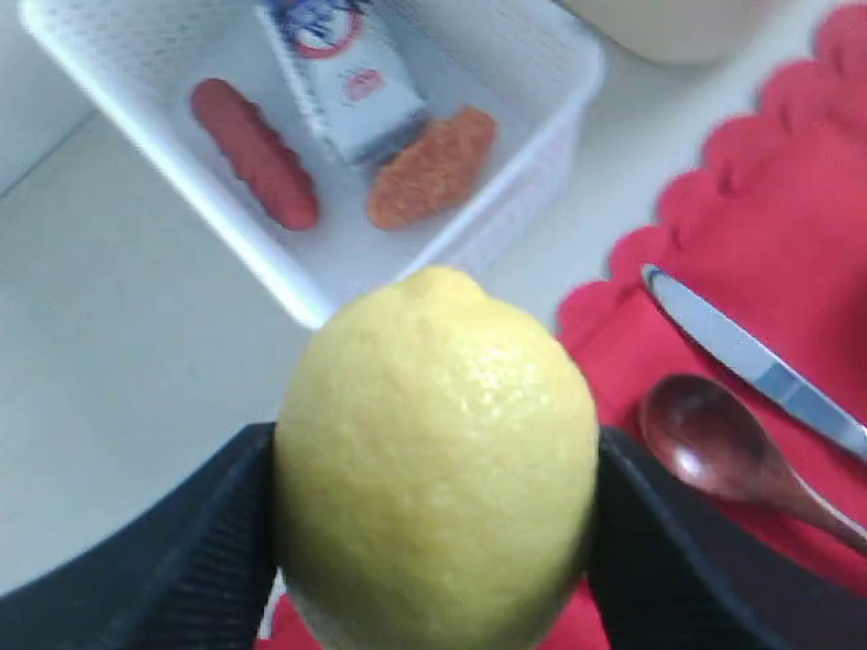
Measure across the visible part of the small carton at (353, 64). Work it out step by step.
Physical size ≈ 5.0 cm
Opposite edges: (294, 95), (393, 45)
Apparent size = √((393 - 294)² + (95 - 45)²) = 111 px
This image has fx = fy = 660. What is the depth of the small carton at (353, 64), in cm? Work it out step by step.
Distance from the camera = focal length · physical size / apparent size = 660 · 5.0 / 111 = 29.7 cm
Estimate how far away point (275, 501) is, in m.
0.107
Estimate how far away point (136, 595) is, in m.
0.066
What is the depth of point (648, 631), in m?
0.089
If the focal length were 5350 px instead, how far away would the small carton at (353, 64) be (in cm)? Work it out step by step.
Distance from the camera = focal length · physical size / apparent size = 5350 · 5.0 / 111 = 241.0 cm
